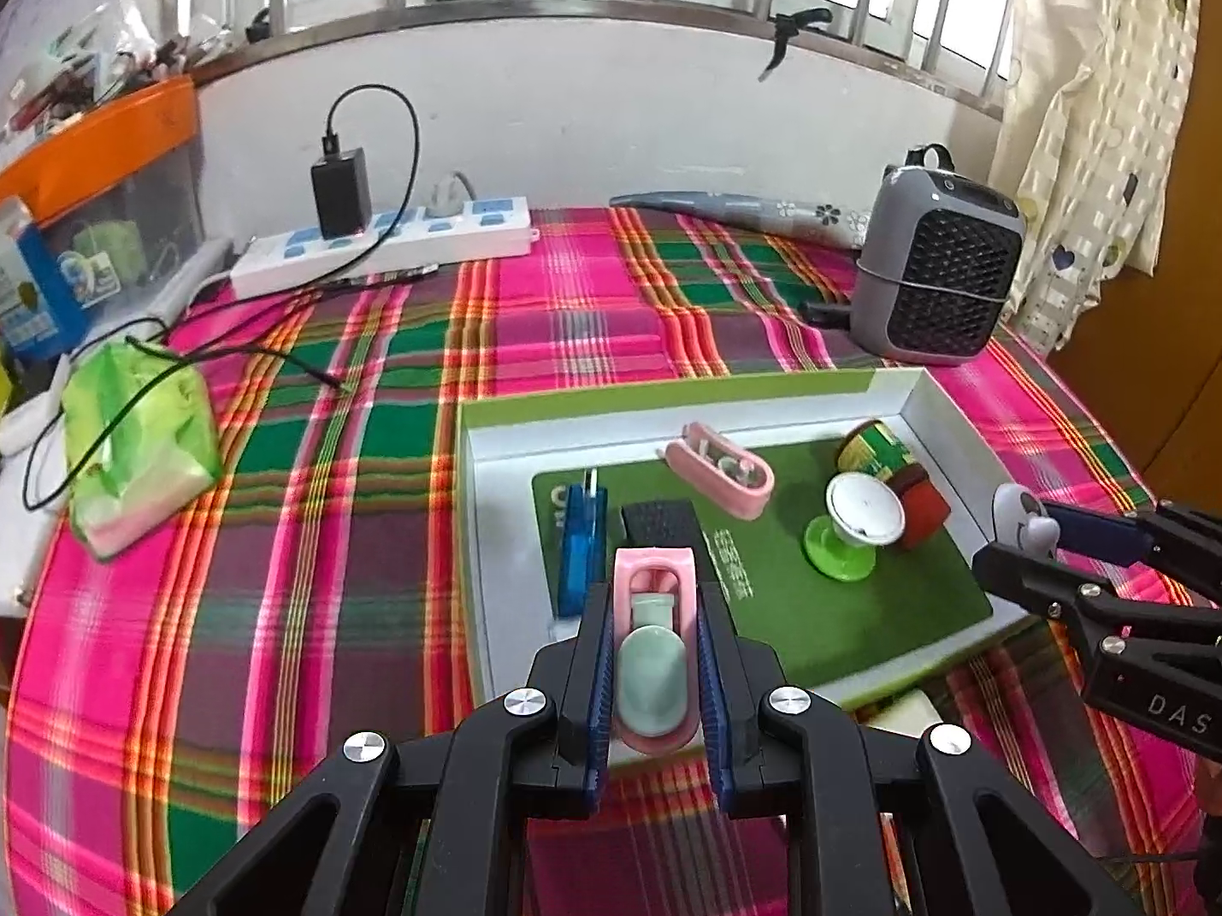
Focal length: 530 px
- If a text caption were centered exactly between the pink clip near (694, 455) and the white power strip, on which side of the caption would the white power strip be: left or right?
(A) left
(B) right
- (A)
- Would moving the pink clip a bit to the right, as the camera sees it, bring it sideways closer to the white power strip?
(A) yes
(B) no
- (B)
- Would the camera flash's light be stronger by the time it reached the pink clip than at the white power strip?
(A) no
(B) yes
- (B)
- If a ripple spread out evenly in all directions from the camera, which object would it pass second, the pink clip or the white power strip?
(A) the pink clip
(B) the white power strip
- (B)
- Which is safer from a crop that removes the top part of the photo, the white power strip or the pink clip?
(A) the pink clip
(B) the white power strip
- (A)
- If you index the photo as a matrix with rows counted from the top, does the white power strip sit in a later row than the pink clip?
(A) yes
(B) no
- (B)
